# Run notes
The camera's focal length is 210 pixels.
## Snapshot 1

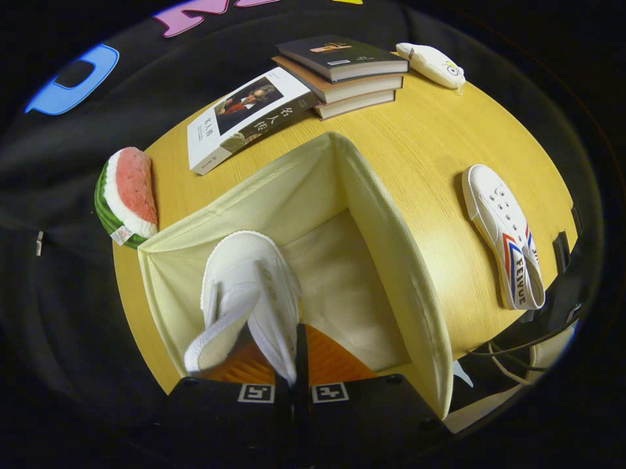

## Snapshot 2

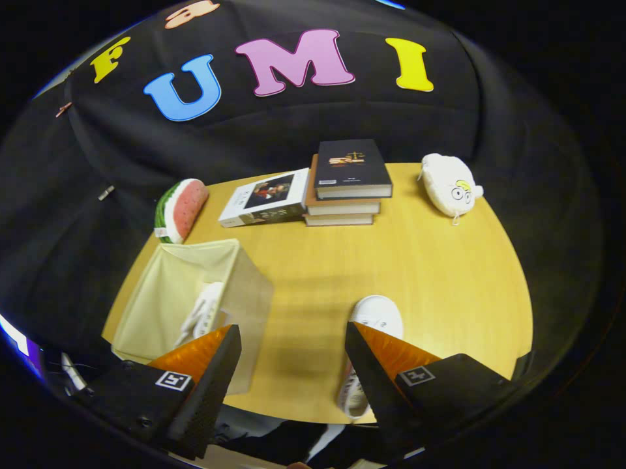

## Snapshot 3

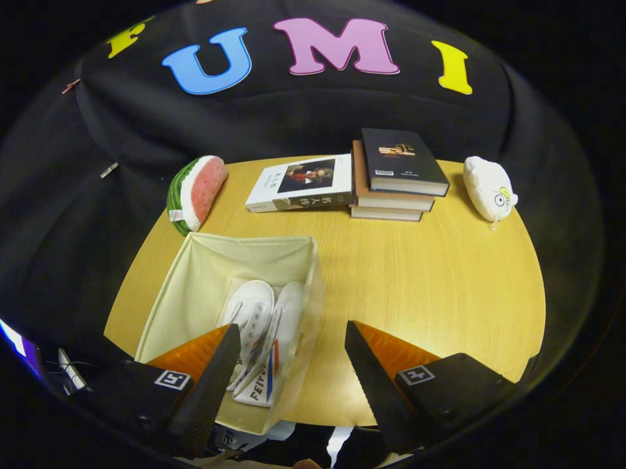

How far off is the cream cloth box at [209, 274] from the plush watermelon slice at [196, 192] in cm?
30.8

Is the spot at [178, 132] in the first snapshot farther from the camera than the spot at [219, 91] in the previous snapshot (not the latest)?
no

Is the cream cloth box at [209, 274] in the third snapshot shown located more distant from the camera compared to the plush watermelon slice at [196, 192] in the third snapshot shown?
no

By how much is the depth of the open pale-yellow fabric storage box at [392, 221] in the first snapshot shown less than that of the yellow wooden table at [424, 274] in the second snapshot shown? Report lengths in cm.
24.9

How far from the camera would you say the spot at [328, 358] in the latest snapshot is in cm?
29.5

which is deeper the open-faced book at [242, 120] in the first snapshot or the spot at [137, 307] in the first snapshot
spot at [137, 307] in the first snapshot

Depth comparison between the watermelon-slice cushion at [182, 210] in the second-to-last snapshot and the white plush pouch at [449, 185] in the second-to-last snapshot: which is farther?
watermelon-slice cushion

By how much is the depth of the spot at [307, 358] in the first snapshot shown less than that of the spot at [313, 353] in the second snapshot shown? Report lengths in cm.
22.1

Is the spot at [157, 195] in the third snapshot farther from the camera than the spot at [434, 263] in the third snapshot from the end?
yes

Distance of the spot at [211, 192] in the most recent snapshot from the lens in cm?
55.1

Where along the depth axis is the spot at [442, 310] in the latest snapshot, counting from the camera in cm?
30.9

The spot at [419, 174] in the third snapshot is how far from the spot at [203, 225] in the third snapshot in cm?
55.8

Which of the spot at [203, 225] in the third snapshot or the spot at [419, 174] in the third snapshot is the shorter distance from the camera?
spot at [419, 174] in the third snapshot

